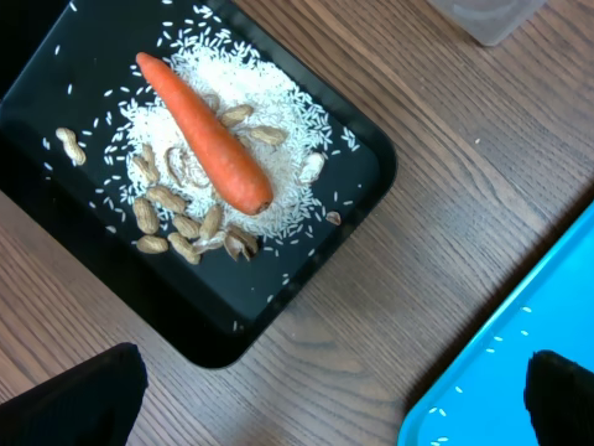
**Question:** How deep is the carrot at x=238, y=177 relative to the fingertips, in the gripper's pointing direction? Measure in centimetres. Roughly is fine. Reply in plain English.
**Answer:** The fingertips would come level with the carrot at x=238, y=177 after a forward move of 15 centimetres.

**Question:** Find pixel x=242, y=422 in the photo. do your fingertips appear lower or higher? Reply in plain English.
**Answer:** The fingertips are higher in the photo.

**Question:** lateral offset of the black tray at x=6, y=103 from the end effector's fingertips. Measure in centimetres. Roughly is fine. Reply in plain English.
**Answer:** To line the gripper up with the black tray at x=6, y=103, it needs to move 24 centimetres left.

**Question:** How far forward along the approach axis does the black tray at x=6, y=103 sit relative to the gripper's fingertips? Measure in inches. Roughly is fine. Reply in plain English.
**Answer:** Counting only the direction the gripper points, the black tray at x=6, y=103 is ahead of the jaw tips by 9 inches.

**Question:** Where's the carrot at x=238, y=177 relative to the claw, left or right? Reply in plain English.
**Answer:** Aligning the TCP with the carrot at x=238, y=177 requires a shift to the left.

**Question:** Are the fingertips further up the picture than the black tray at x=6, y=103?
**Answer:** No.

